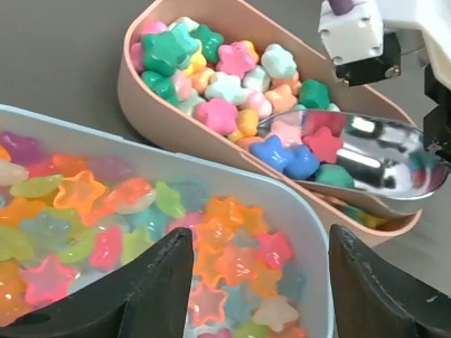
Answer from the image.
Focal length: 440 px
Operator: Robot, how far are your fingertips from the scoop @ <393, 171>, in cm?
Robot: 12.5 cm.
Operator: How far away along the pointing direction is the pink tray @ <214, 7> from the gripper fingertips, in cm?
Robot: 17.6 cm.
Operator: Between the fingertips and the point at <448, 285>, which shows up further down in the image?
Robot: The point at <448, 285>.
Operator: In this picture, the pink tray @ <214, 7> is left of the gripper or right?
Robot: Left.
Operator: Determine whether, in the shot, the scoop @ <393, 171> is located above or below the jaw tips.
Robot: Above.
